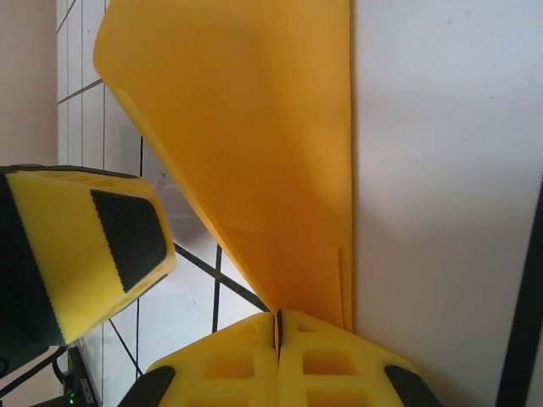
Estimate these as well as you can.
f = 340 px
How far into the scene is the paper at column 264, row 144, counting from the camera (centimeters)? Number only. 9.2
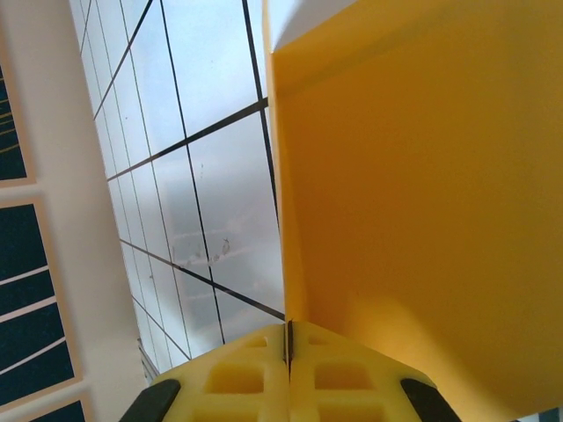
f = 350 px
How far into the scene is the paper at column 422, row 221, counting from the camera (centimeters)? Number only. 9.2
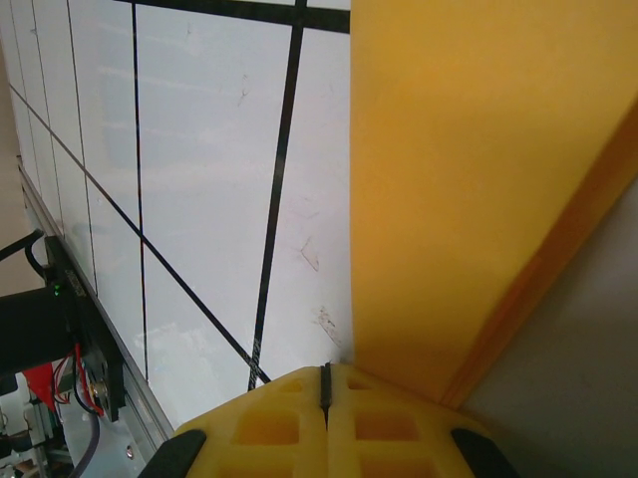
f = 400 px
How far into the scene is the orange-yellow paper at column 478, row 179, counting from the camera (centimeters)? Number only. 5.8
